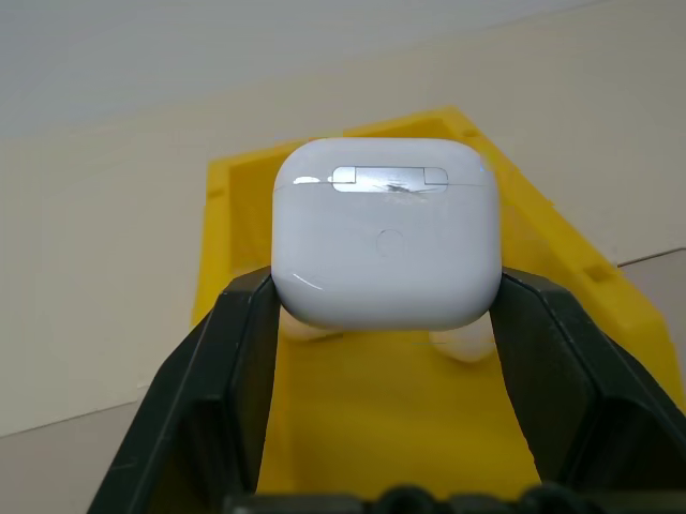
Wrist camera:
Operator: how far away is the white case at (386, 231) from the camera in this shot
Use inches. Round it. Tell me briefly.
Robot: Roughly 3 in from the viewpoint.
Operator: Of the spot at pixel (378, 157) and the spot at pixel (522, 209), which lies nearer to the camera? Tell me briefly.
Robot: The spot at pixel (378, 157), I think.
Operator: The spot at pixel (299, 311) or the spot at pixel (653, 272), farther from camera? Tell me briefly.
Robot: Looks like the spot at pixel (653, 272).
